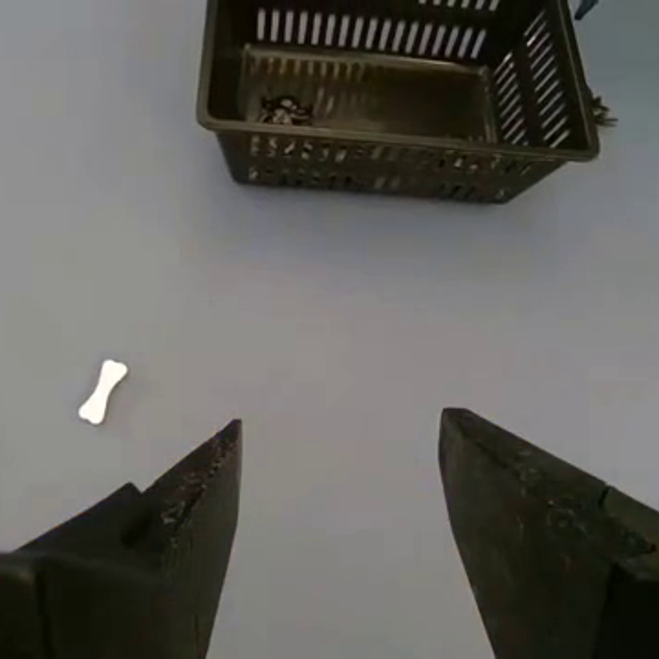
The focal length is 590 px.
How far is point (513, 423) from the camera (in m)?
0.239
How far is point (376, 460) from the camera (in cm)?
22.9
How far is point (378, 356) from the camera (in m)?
0.245
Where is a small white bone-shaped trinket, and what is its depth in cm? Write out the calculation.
Position in the image: (114, 368)
Edge pixels: (88, 420), (117, 363)
Size in pixels = √((117 - 88)² + (420 - 363)²) = 64 px
Actual size ≈ 2.4 cm
Depth = focal length · actual size / size in pixels = 590 · 2.4 / 64 = 22.1 cm
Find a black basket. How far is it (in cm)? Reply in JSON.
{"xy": [399, 97], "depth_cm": 29.7}
